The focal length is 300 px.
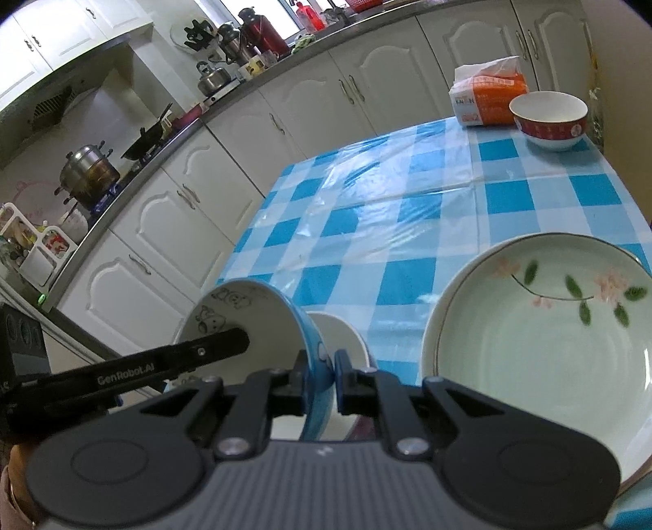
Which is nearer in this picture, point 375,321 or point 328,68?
point 375,321

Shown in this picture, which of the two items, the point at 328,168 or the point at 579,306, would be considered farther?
the point at 328,168

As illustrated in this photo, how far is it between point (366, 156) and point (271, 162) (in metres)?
1.162

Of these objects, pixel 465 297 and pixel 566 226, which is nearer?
pixel 465 297

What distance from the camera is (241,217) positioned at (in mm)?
1594

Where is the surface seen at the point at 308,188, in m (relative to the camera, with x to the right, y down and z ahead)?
(-0.029, -0.167, 0.511)

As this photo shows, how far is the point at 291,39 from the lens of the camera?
1320 mm

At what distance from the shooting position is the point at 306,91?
1.137m

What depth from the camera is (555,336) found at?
0.487ft

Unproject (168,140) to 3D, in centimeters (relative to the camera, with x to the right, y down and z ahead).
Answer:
(-83.9, -77.5, 133.5)

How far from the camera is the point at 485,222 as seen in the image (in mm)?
274

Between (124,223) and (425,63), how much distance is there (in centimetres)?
135.8

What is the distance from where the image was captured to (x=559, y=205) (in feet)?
0.762

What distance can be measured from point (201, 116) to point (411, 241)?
5.008 ft

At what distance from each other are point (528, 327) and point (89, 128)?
2067mm

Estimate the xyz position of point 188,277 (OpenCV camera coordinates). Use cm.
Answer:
(-62.6, -3.6, 129.4)

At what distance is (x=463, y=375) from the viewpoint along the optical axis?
0.154m

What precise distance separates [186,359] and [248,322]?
0.045 m

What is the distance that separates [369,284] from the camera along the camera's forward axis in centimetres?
30.4

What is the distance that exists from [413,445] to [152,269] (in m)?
1.319

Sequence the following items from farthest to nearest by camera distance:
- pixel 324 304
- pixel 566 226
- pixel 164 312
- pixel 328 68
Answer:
pixel 164 312, pixel 328 68, pixel 324 304, pixel 566 226

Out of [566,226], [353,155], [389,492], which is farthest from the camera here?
[353,155]

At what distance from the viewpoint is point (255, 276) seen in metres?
0.425
